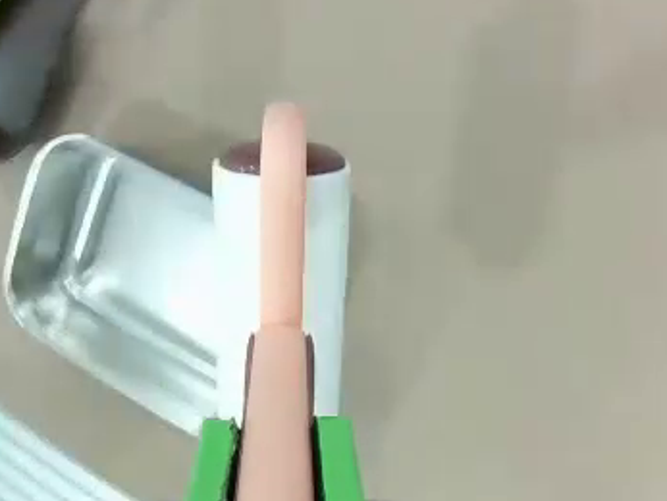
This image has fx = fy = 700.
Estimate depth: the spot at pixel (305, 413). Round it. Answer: 6in.
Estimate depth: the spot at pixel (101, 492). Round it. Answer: 26in.
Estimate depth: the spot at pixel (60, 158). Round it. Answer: 16in.
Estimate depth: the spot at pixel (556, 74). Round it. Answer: 14in.
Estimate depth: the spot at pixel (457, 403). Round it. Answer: 16in.
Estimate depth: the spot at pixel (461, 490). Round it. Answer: 16in.
